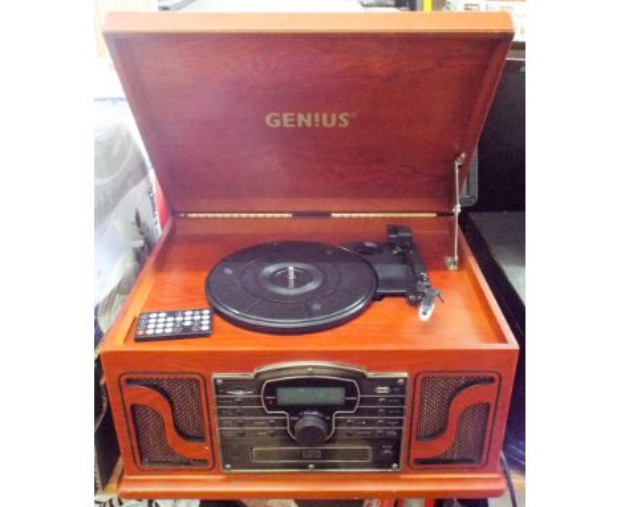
- distance from camera to the wooden cabinet base at (309,487) (centimeters): 97
- est. distance the hinged wooden lid at (308,108) to the remote control at (173,324) (centimeters): 29
- distance from the wooden cabinet base at (309,487) to the spot at (222,246) (centimeters): 34
- measured distance the radio tuner panel at (311,418) to the black turntable mat at (291,287) (centimeters): 17
- the black turntable mat at (291,287) z distance from camera (centimeters): 103
